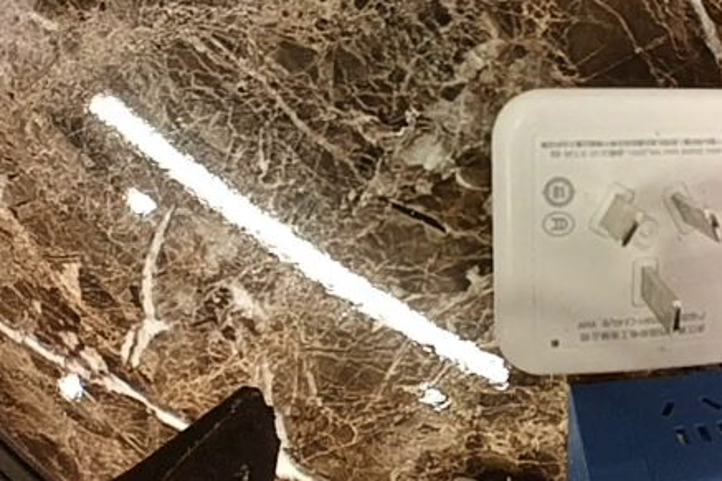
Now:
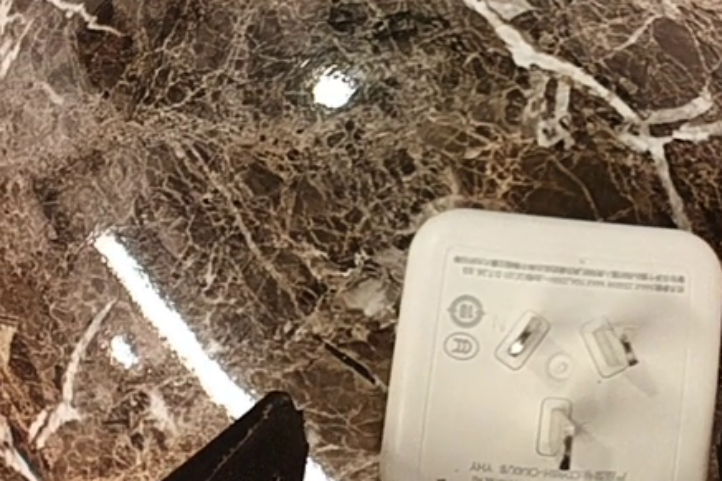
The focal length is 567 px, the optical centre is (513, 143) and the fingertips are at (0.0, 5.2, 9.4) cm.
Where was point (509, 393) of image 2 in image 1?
[604, 258]
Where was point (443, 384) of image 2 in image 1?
[546, 259]
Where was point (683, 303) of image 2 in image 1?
out of view
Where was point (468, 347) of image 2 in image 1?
[565, 224]
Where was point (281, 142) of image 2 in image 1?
[306, 14]
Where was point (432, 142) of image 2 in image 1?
out of view
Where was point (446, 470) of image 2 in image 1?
[558, 331]
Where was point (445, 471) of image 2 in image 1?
[557, 333]
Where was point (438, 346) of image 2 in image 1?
[538, 226]
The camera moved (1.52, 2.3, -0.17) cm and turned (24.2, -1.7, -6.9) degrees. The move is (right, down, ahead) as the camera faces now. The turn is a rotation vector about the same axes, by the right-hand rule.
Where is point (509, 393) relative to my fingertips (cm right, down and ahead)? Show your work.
Same point in image 1: (604, 258)
Lens distortion: significant, but it mostly cancels in the depth
With the camera's turn undone = (604, 258) rotated by (-24.2, 1.7, 6.9) degrees = (608, 566)
Disparity in y = 566 − 393 = 173 px
Pixels from centre = 566 − 143 = 423 px
Depth = (focal length × move down − pixels from centre × move ahead) / disparity = (567 × 2.3 − 423 × (-0.17)) / 173 = (1304.1 − (-71.91)) / 173 = 1376.01 / 173 = 8.0 cm
Right of the camera ≈ -0.1 cm
Down from the camera ≈ 3.7 cm
Offset = (right, down, depth) − fingertips = (-0.1, 3.7, 8.0) − (0.0, 5.2, 9.4) = (-0.1, -1.5, -1.4) cm
Between the fingers? no
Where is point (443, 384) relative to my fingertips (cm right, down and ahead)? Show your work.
Same point in image 1: (546, 259)
Lens distortion: too large to triangulate
Depth ≈ 8.7 cm
Right of the camera ≈ -1.1 cm
Down from the camera ≈ 4.0 cm
Offset = (right, down, depth) − fingertips = (-1.1, 4.0, 8.7) − (0.0, 5.2, 9.4) = (-1.1, -1.2, -0.7) cm
Between the fingers? maybe
